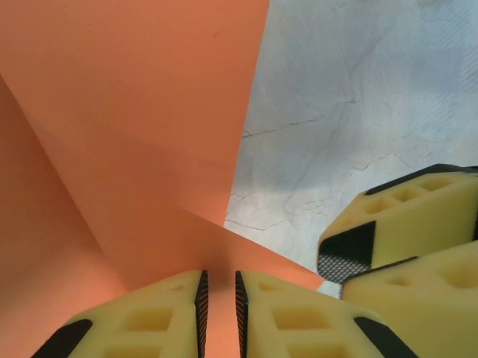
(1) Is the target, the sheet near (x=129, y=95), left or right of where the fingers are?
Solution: left
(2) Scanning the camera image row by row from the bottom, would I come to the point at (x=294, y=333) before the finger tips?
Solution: yes
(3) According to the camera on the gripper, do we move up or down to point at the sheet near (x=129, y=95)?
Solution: up
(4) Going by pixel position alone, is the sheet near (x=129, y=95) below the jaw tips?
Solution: no
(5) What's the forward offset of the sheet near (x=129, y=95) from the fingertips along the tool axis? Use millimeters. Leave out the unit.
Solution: 35
